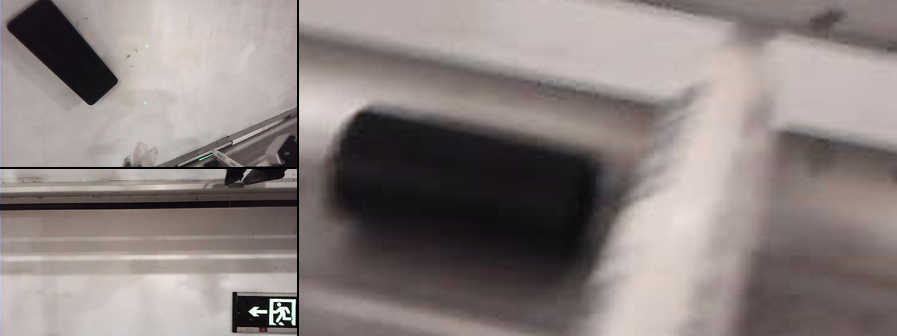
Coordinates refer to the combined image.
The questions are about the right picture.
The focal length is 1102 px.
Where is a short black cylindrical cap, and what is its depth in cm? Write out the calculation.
Pixel: (465, 181)
Edges: (330, 157), (598, 218)
Size in pixels = sqrt((598 - 330)**2 + (218 - 157)**2) = 275 px
Physical size ~ 3.4 cm
Depth = focal length * physical size / size in pixels = 1102 * 3.4 / 275 = 13.6 cm
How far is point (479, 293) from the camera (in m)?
0.136
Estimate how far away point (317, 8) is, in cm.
16.1
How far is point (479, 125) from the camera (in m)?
0.154
